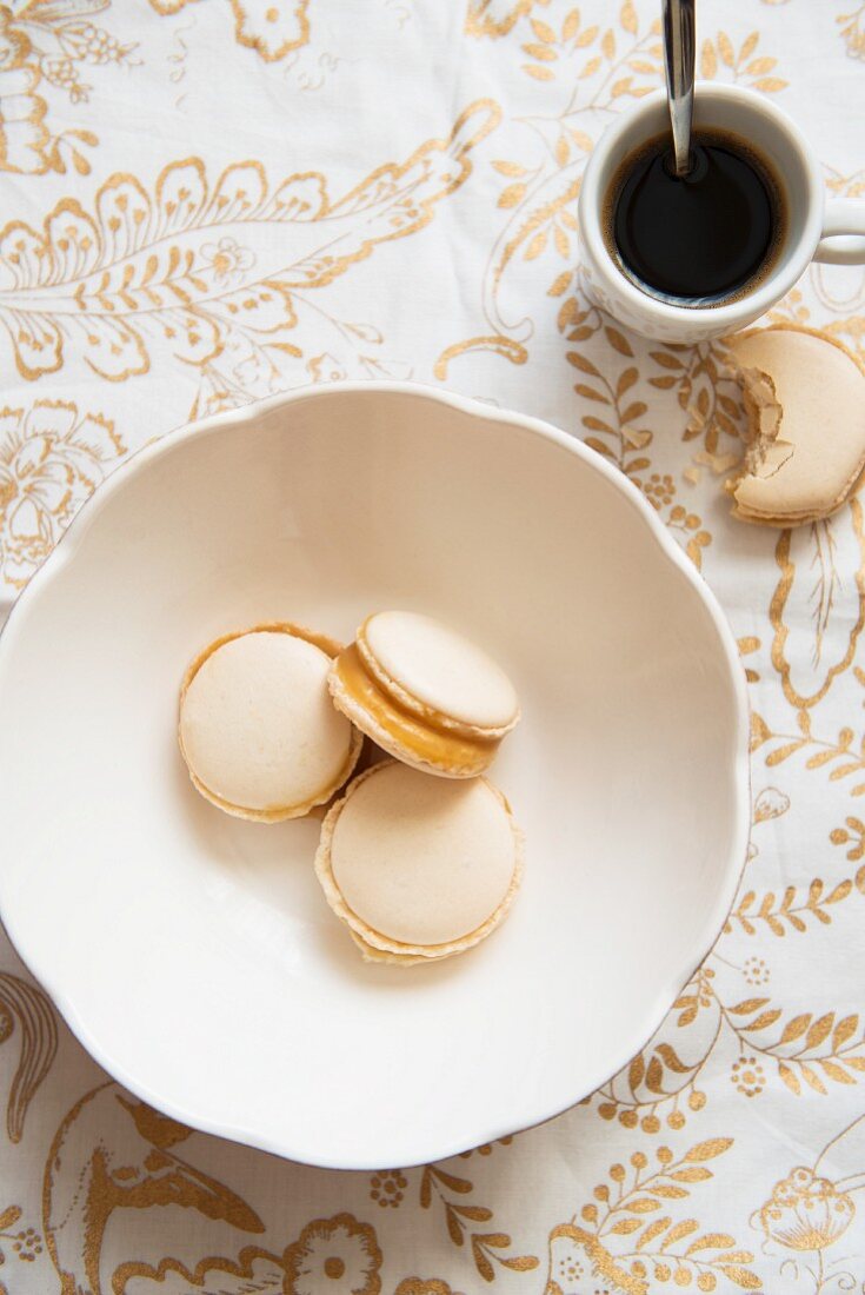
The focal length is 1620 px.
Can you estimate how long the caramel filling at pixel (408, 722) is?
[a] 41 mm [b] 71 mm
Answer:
[a]
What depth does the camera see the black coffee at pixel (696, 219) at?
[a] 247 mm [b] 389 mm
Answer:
[b]
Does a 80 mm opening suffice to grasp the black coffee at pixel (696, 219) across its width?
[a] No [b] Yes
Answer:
[b]
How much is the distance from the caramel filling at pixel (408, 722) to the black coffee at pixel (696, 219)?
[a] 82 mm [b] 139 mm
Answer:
[b]
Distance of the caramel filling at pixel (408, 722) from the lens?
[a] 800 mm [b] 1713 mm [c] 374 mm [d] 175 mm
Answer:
[c]
